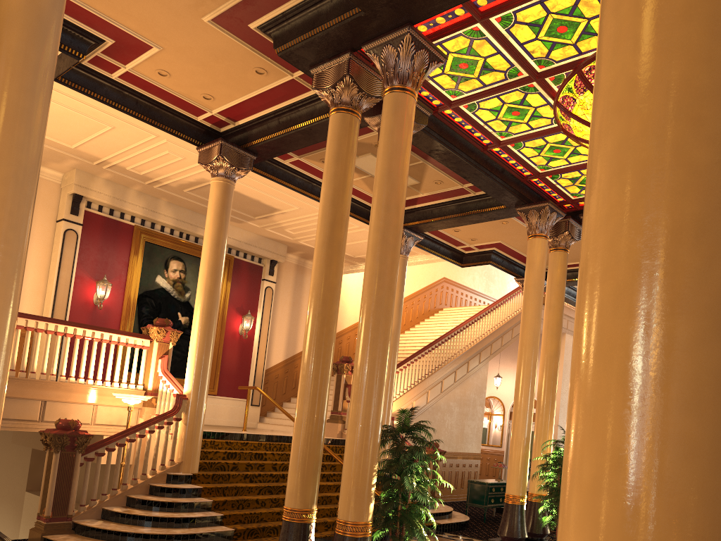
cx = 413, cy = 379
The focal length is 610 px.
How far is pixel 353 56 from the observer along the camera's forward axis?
21.9ft

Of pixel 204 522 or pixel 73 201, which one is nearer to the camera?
pixel 204 522

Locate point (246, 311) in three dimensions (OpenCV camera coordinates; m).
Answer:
(-4.13, -1.74, 15.52)

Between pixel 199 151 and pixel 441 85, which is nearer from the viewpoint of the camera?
pixel 441 85

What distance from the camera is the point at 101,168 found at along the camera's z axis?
11806mm

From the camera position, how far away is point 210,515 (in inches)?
324

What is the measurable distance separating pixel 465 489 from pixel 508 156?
10.0 metres

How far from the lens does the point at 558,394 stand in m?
21.6

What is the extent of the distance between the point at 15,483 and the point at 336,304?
373 inches

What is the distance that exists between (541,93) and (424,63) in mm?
1941

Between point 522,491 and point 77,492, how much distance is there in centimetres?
800

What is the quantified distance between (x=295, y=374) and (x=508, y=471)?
847cm

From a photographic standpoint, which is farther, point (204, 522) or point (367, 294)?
point (204, 522)

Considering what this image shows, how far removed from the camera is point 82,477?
1115cm

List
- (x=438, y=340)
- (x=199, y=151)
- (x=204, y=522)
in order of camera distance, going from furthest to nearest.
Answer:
1. (x=438, y=340)
2. (x=199, y=151)
3. (x=204, y=522)

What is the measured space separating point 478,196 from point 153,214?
23.2 ft

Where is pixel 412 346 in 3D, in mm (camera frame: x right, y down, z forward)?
(116, -1022, 18738)

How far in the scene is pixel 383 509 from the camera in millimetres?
6488

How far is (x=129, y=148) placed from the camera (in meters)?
10.7

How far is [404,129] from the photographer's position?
6.34m

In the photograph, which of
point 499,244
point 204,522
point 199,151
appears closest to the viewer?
point 204,522

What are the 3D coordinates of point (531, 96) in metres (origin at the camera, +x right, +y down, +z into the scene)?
(1.51, -3.59, 7.75)

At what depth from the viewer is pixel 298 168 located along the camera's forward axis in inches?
420
